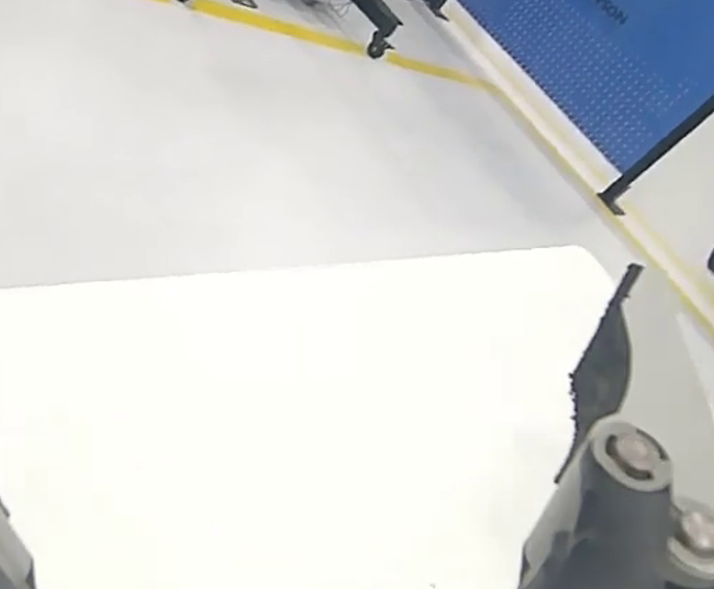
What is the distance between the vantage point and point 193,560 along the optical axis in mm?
297

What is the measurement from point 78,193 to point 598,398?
1.280 m

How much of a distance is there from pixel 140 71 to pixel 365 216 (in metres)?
0.716

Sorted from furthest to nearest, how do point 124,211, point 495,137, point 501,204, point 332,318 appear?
point 495,137 → point 501,204 → point 124,211 → point 332,318

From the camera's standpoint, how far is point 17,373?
0.290 metres

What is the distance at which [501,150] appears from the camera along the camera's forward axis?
2.886 metres

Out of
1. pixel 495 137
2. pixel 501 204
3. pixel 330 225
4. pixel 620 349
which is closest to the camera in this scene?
pixel 620 349

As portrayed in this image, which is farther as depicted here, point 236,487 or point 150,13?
point 150,13

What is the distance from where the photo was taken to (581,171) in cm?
332.9

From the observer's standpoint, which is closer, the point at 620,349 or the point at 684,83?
the point at 620,349

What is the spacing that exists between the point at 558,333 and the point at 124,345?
47.6 centimetres

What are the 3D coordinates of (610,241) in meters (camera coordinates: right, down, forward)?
(1.076, -0.227, 2.950)

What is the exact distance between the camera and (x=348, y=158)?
201.0 cm

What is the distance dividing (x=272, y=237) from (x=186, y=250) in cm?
25.7

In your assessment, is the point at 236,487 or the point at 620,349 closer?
the point at 620,349

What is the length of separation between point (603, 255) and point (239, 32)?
168.3cm

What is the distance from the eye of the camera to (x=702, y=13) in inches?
115.17

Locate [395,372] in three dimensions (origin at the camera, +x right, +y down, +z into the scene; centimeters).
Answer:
(2.7, 5.5, 48.4)

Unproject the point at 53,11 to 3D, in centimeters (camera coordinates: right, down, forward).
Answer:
(-76.6, -71.6, 154.8)

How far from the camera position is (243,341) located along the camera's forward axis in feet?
1.319

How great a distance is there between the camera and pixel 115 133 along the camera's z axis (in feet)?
4.624

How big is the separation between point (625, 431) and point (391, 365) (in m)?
0.396

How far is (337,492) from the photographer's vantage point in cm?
38.1
